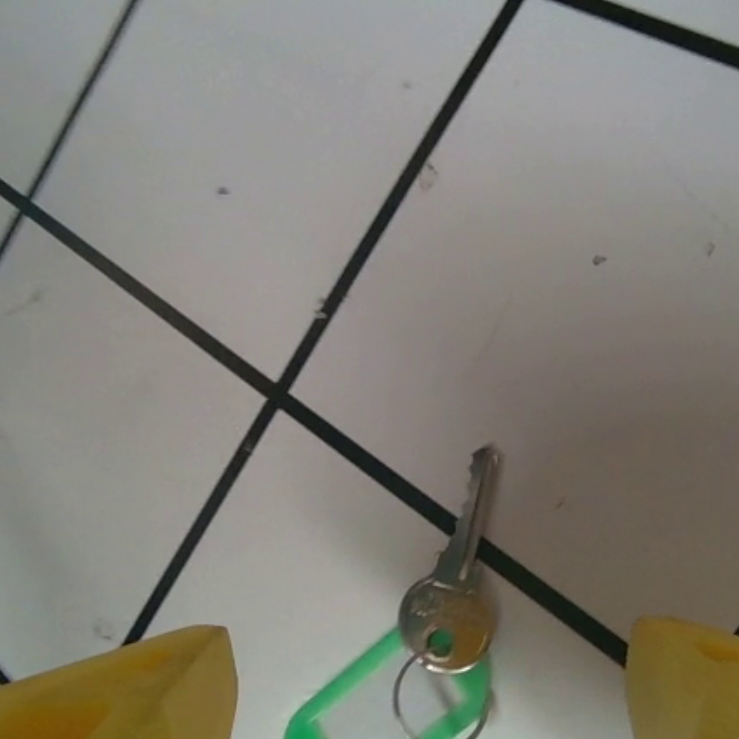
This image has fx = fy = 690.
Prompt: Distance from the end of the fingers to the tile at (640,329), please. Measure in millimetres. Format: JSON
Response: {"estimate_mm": 69}

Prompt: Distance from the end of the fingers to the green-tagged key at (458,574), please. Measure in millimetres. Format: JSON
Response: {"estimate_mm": 36}

